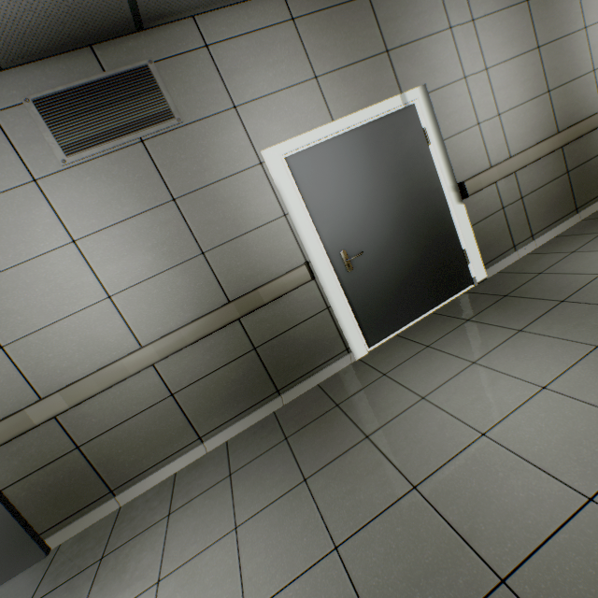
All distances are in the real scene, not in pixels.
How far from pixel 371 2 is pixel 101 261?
3369 millimetres

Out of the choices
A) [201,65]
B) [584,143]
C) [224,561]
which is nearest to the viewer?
[224,561]

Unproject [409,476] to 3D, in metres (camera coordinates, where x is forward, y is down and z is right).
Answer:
(1.66, 0.98, 0.62)

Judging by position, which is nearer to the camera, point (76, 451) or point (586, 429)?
point (586, 429)

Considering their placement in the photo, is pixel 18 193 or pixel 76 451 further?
pixel 76 451

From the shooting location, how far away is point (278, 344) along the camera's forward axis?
9.41 feet

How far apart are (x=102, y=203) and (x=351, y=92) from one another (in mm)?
2419

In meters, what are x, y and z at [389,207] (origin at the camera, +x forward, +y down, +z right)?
(3.04, -0.93, 0.92)

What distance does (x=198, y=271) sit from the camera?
2592 mm

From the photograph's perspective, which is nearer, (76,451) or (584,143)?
(76,451)

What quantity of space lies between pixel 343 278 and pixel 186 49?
2.32m

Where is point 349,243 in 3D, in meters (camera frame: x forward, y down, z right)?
(2.96, -0.55, 0.50)

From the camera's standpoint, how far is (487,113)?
329 centimetres

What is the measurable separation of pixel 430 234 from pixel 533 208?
1547mm

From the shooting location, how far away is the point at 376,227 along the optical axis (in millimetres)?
3023

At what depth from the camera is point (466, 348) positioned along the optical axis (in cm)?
247

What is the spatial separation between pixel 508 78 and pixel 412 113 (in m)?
1.37

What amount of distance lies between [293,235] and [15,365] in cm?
244

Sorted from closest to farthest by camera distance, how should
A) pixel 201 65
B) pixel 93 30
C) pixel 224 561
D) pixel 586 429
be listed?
pixel 586 429, pixel 224 561, pixel 93 30, pixel 201 65

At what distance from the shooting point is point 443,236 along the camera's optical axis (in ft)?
10.7

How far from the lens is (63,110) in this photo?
7.22 feet

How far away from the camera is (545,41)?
3.43 meters

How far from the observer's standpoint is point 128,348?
249 cm
